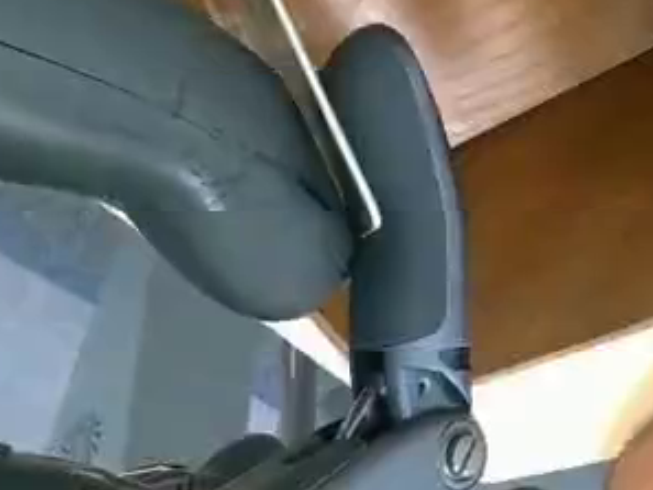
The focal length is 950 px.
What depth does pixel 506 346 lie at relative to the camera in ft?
0.75

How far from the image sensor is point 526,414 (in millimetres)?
556

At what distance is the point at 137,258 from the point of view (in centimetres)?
130.6

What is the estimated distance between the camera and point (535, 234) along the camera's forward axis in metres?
0.24

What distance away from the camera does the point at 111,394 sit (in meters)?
1.22
